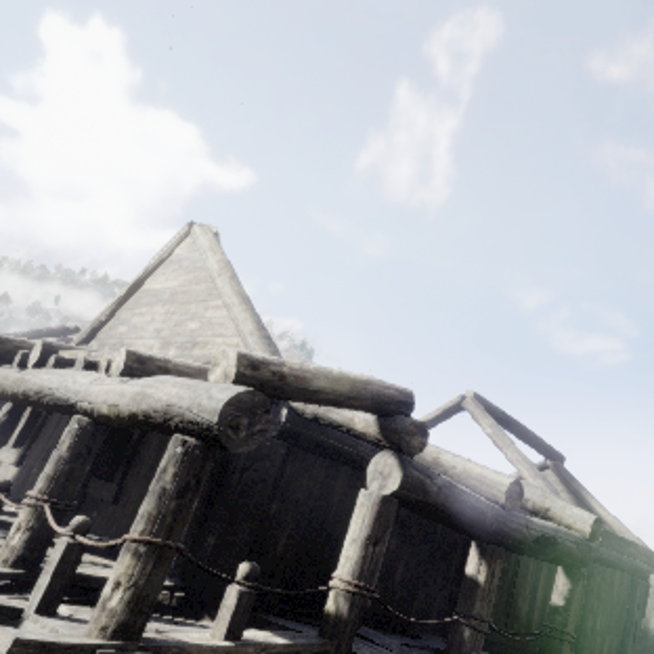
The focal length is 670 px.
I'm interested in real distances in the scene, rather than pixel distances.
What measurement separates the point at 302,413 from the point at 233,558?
205cm

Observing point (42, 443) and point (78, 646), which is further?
point (42, 443)

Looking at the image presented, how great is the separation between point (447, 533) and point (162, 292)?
7.20 meters

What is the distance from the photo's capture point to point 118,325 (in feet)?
48.5

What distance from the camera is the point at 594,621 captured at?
1416 centimetres

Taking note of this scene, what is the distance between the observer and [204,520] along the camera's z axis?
29.5 ft

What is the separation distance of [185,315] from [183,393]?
641 cm

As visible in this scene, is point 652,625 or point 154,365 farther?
point 652,625

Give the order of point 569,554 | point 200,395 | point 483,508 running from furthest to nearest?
point 569,554 → point 483,508 → point 200,395

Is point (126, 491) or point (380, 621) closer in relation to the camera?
point (380, 621)

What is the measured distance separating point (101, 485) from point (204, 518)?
10.4 ft

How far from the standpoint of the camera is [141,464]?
436 inches

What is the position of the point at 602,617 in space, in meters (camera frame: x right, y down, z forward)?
(6.49, 6.88, 14.43)

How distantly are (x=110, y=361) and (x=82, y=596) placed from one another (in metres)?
2.70

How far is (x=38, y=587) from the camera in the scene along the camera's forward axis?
6.24 metres

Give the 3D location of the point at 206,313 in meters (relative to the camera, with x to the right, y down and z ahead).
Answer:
(-2.01, -0.13, 11.99)

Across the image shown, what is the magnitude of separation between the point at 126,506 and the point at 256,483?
316cm

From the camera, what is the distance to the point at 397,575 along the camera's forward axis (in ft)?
33.5

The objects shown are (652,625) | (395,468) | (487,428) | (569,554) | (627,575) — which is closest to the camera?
(395,468)

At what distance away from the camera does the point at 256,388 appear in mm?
6464

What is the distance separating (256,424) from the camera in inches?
235

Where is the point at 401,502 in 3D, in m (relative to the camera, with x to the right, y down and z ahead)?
(0.86, 2.04, 7.42)

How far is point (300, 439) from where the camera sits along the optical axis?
916cm
